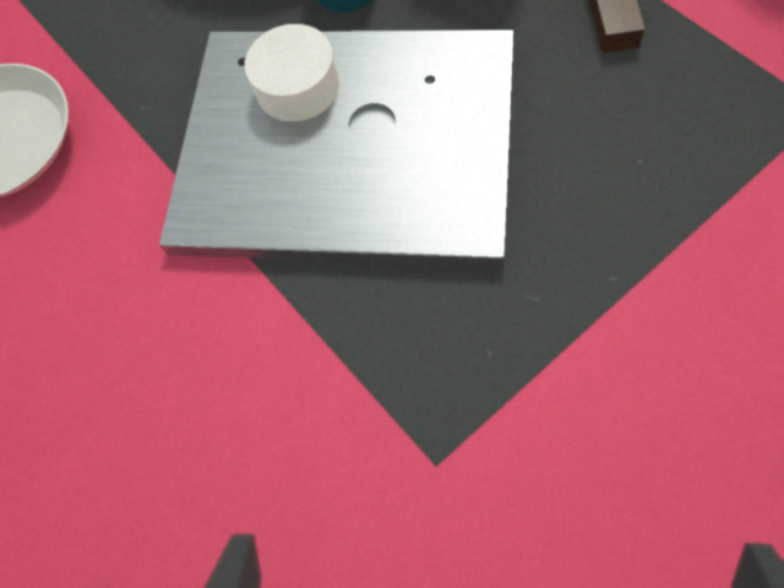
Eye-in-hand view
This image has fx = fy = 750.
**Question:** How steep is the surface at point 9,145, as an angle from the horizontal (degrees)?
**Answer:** ~0 deg.

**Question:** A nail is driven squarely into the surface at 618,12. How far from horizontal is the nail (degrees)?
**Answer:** ~90 deg.

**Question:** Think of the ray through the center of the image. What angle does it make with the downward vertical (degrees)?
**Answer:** ~24 deg.

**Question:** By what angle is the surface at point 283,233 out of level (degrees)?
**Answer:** ~0 deg.

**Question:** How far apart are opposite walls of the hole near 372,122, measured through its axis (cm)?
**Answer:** ~2 cm.

